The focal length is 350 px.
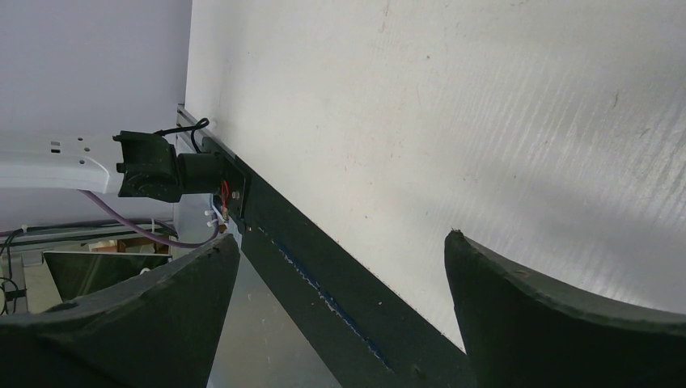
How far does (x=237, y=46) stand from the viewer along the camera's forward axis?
492 millimetres

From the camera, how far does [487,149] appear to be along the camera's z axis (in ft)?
0.685

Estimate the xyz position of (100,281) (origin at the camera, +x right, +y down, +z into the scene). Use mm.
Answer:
(-565, 197, 804)

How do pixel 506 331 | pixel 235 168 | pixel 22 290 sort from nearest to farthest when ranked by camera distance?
pixel 506 331
pixel 235 168
pixel 22 290

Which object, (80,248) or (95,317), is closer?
(95,317)

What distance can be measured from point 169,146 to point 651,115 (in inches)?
20.33

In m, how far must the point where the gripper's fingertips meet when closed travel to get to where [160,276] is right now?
0.074

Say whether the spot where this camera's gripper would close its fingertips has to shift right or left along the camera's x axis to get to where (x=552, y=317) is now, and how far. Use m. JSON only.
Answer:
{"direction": "right", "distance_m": 0.045}

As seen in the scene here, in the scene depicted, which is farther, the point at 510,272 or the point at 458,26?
the point at 458,26

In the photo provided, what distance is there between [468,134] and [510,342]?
0.501 ft

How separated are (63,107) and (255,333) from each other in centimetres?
56.1

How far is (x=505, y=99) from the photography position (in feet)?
0.652

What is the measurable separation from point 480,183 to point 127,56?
0.734m

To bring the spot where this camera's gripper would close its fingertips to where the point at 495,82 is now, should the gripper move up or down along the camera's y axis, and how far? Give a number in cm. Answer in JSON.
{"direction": "up", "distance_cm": 8.5}

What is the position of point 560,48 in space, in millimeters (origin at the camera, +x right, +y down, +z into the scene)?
(110, -76, 175)

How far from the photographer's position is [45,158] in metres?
0.402

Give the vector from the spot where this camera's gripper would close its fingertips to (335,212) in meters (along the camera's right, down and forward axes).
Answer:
(-0.006, -0.003, 0.180)

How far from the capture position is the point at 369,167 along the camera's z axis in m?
0.291

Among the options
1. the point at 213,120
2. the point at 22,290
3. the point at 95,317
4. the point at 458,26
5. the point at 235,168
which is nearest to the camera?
the point at 95,317

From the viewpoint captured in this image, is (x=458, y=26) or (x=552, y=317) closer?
(x=552, y=317)

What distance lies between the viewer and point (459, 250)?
13.0 cm

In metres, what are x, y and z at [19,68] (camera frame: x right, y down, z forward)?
(-0.553, -0.220, 0.592)

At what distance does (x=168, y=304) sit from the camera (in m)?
0.089

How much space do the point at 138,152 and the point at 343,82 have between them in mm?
318

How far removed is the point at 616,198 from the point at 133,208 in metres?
0.873

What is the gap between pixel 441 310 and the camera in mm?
239

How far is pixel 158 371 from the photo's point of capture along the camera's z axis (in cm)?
8.5
